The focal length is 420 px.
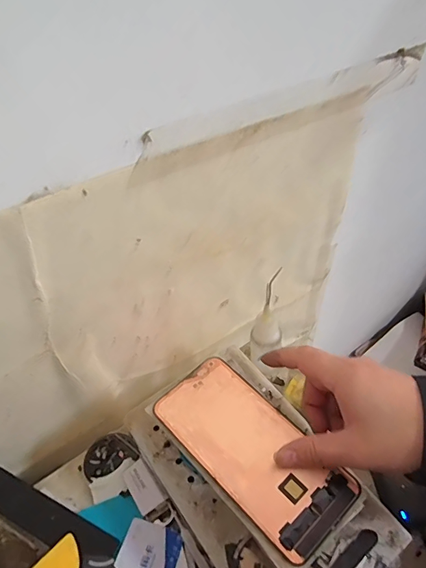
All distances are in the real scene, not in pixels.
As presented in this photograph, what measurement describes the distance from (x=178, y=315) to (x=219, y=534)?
0.26m

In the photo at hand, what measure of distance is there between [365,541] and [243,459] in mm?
118

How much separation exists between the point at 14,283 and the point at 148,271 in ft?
0.43

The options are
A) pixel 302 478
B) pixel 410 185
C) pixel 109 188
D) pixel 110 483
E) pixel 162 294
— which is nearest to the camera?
pixel 302 478

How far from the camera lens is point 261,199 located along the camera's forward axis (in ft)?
1.60

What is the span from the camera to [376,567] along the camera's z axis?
305mm

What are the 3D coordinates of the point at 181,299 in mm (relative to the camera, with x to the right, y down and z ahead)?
(-37, 20, 511)

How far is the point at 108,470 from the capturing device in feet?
1.45

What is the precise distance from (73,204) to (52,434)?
30.0 cm

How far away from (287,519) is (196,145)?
1.048 feet

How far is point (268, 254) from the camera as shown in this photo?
55.5cm

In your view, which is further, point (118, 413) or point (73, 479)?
point (118, 413)

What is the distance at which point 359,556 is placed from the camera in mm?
308

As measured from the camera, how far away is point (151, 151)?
0.38m

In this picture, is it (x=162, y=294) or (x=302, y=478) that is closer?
(x=302, y=478)

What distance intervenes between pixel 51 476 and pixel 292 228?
406 mm

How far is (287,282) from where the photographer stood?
2.061 ft

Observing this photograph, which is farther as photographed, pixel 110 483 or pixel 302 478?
pixel 110 483

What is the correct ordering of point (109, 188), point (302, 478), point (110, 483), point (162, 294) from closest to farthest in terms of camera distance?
point (302, 478), point (109, 188), point (110, 483), point (162, 294)

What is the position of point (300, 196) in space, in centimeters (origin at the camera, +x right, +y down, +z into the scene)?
(10.7, -10.5, 51.8)

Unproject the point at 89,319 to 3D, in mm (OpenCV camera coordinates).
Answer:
(-126, 37, 443)

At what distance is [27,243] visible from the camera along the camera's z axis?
1.155ft

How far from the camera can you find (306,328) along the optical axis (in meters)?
0.77
